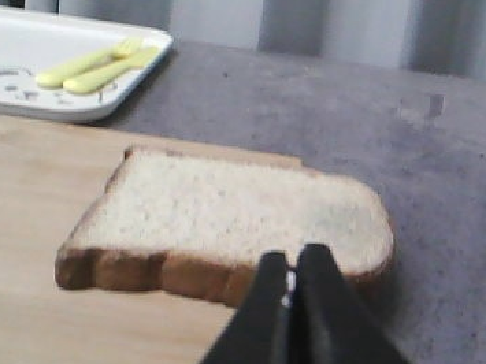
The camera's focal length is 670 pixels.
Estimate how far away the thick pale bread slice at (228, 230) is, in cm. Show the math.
Real size ≈ 13.6 cm
Edge pixels: (84, 216), (392, 247)
Size in pixels = √((392 - 84)² + (247 - 216)²) = 310 px
Distance = focal length · real size / size in pixels = 670 · 13.6 / 310 = 29.4 cm
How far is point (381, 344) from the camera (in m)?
0.08
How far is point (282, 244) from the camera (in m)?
0.29
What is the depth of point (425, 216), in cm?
40.8
